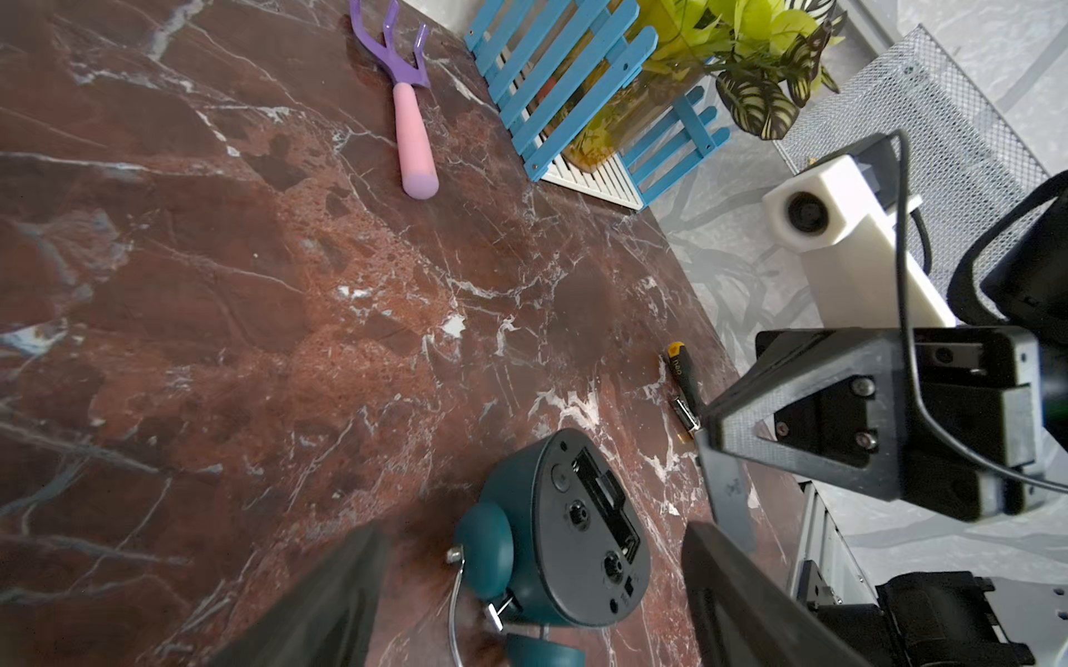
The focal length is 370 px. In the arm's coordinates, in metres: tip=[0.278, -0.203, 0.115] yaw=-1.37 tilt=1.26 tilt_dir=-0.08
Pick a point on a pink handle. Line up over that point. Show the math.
Pink handle: at (413, 144)
Spot straight below the gripper: (368, 589)
Error right in the picture ≈ -0.049 m, ignoring height (the point only appears right of the landing spot because of the viewpoint)
Error up in the picture ≈ 0.253 m
Picture right, in the arm's axes = (cos(yaw), sin(yaw)) = (cos(-1.37), sin(-1.37)) = (0.199, -0.980)
Picture up, in the arm's axes = (-sin(yaw), cos(yaw)) = (0.980, 0.199)
Move = error right × picture right + error up × picture up = -0.049 × (0.199, -0.980) + 0.253 × (0.980, 0.199) = (0.238, 0.098) m
New position = tip + move = (0.278, -0.203) + (0.238, 0.098) = (0.516, -0.105) m
Length of the move = √(0.238² + 0.098²) = 0.257 m
Lined up already (within 0.02 m)? 0.257 ≥ 0.02, so no
